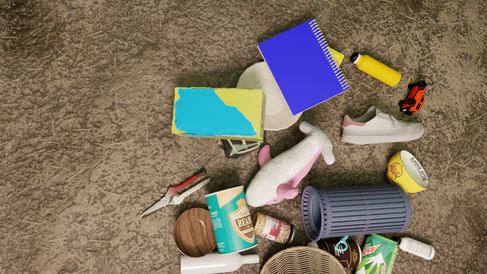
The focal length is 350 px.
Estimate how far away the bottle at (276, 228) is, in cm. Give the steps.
Edge pixels: (252, 220), (294, 236)
True size ≈ 11.7 cm
Size in pixels = √((294 − 252)² + (236 − 220)²) = 45 px
Distance = focal length × true size ÷ size in pixels = 350 × 11.7 ÷ 45 = 91.0 cm
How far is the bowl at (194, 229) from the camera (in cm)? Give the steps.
Edge pixels: (194, 207), (194, 257)
True size ≈ 12.5 cm
Size in pixels = 257 − 207 = 50 px
Distance = focal length × true size ÷ size in pixels = 350 × 12.5 ÷ 50 = 87.5 cm
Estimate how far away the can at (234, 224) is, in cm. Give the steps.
Edge pixels: (223, 190), (238, 252)
True size ≈ 15.8 cm
Size in pixels = √((238 − 223)² + (252 − 190)²) = 64 px
Distance = focal length × true size ÷ size in pixels = 350 × 15.8 ÷ 64 = 86.4 cm
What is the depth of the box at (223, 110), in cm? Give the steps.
Edge pixels: (172, 110), (264, 115)
True size ≈ 22.4 cm
Size in pixels = √((264 − 172)² + (115 − 110)²) = 92 px
Distance = focal length × true size ÷ size in pixels = 350 × 22.4 ÷ 92 = 85.2 cm
